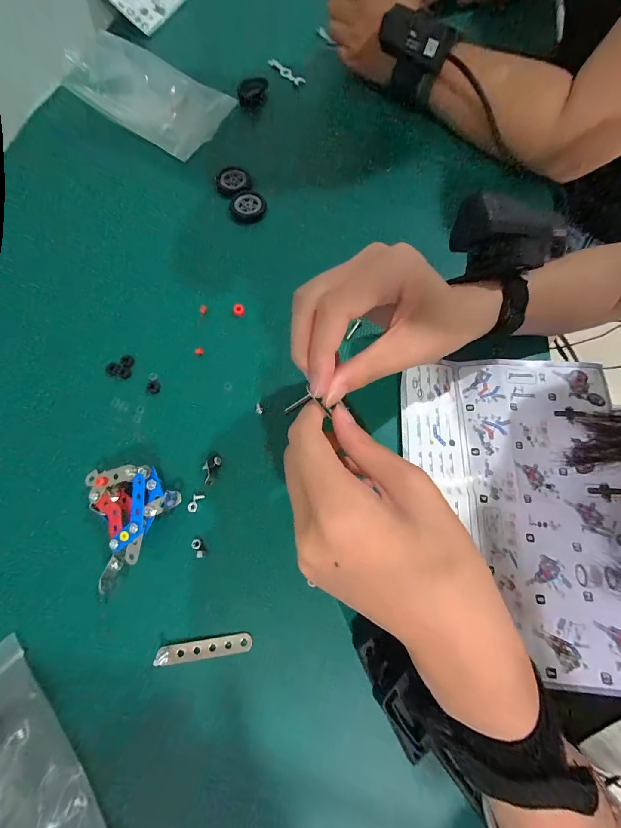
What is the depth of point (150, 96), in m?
0.352
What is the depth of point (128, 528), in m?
0.206
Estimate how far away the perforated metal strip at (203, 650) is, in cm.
20.8
